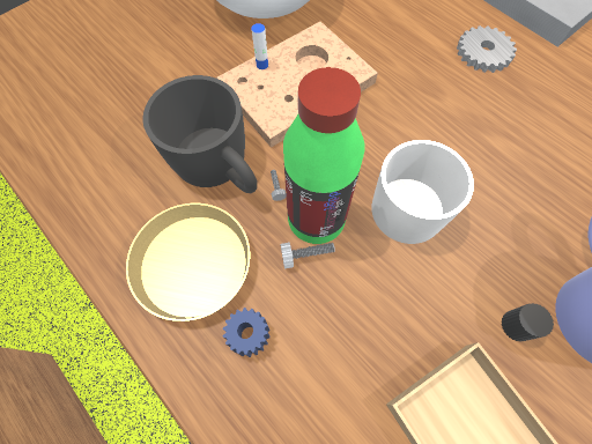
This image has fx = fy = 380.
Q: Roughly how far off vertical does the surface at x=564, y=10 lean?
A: About 90°
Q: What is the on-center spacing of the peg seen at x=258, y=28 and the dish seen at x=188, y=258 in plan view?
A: About 0.200 metres
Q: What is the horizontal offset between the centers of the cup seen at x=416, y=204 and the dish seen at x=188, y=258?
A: About 0.178 metres
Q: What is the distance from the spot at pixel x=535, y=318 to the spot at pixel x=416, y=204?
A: About 0.115 metres
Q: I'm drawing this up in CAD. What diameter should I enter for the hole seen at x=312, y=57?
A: About 0.032 metres
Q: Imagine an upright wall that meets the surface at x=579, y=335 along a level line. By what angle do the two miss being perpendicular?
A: About 86°
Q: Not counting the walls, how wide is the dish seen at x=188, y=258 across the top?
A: About 0.088 metres
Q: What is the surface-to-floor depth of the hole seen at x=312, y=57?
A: About 0.013 metres
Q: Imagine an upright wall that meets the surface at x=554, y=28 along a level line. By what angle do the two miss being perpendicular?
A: About 90°
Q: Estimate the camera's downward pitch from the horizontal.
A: About 66°
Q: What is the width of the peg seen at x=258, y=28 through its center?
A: About 0.012 metres
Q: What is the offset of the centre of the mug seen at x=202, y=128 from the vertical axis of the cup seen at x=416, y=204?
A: About 0.177 metres
